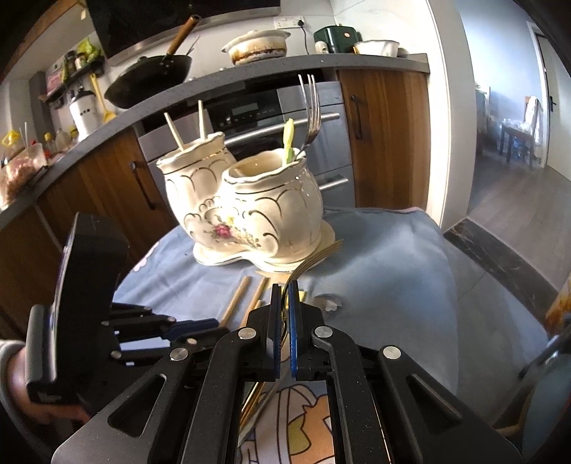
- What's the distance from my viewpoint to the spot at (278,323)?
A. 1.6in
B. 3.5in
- B
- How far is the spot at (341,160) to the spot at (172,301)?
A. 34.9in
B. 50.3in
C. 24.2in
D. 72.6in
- C
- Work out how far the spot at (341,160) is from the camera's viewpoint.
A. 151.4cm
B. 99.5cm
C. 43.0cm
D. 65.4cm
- D
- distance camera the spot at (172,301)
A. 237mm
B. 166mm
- A
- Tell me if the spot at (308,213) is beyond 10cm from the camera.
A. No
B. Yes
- B
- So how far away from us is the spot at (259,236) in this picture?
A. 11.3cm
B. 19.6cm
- B
